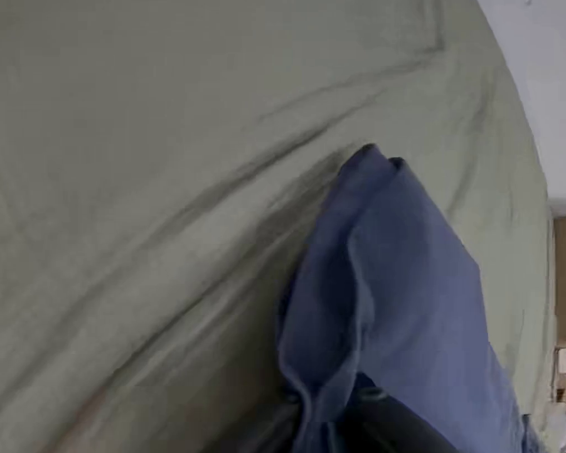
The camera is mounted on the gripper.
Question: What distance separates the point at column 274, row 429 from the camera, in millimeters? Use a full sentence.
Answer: The point at column 274, row 429 lies at roughly 73mm from the camera.

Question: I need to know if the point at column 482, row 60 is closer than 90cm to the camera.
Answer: yes

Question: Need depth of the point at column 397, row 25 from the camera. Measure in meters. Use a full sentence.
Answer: Along the camera's viewing axis, the point at column 397, row 25 is 0.195m out.

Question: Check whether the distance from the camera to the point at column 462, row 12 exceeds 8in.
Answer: yes

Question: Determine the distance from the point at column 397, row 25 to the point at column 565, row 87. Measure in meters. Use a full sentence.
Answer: In the real scene, the point at column 397, row 25 and the point at column 565, row 87 are separated by 0.990m, point to point.

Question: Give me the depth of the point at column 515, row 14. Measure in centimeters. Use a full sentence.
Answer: Measured from the camera, the point at column 515, row 14 is 62.8cm away.

